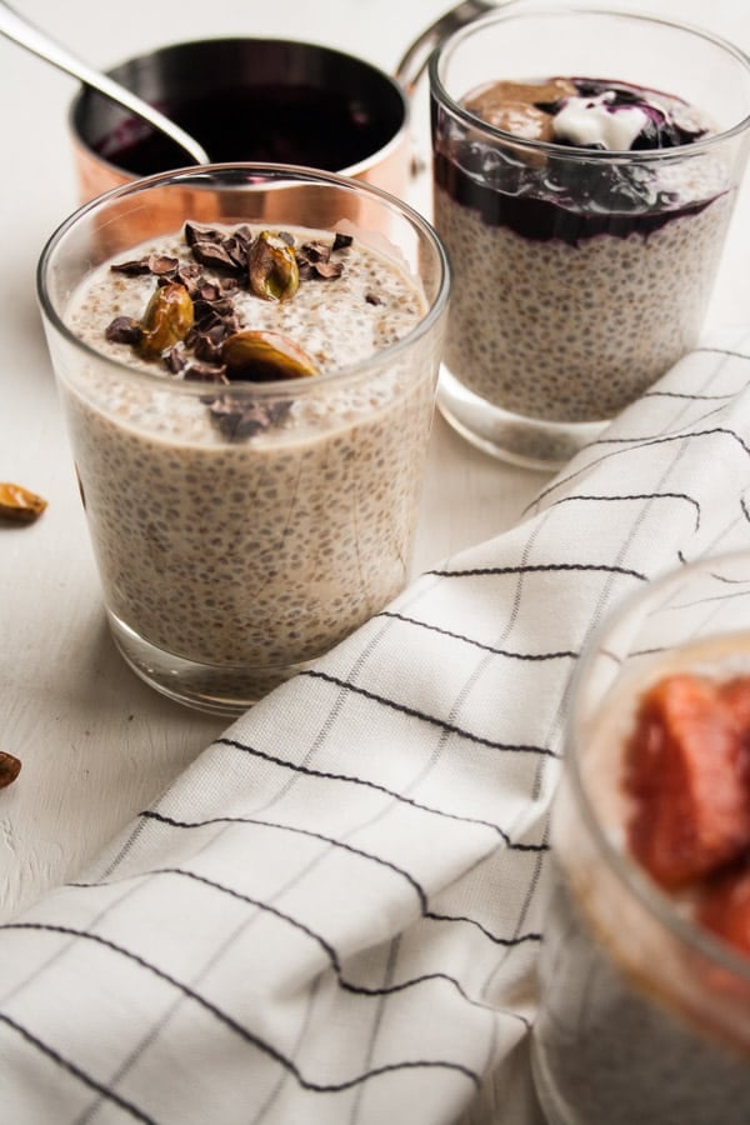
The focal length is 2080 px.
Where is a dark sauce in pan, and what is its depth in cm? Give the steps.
Location: (256, 130)
Opposite edges: (91, 145), (396, 123)
Span in the image = √((396 - 91)² + (145 - 123)²) = 306 px
True span ≈ 8.1 cm
Distance from the camera = focal length × true span / span in the image = 2080 × 8.1 / 306 = 55.1 cm
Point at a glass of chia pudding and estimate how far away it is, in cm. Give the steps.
Location: (245, 411)
Opposite edges: (234, 711), (253, 164)
Span in the image = √((253 - 234)² + (711 - 164)²) = 547 px
True span ≈ 11.0 cm
Distance from the camera = focal length × true span / span in the image = 2080 × 11.0 / 547 = 41.8 cm
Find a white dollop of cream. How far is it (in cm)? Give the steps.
Location: (598, 123)
Opposite edges: (554, 120), (643, 126)
Span in the image = √((643 - 554)² + (126 - 120)²) = 89 px
True span ≈ 2.0 cm
Distance from the camera = focal length × true span / span in the image = 2080 × 2.0 / 89 = 46.7 cm
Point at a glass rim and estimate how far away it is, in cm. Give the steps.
Location: (284, 180)
Opposite edges: (36, 270), (449, 278)
Span in the image = √((449 - 36)² + (278 - 270)²) = 413 px
True span ≈ 8.2 cm
Distance from the camera = focal length × true span / span in the image = 2080 × 8.2 / 413 = 41.3 cm
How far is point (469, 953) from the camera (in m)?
0.382
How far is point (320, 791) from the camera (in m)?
0.393
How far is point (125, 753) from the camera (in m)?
0.428
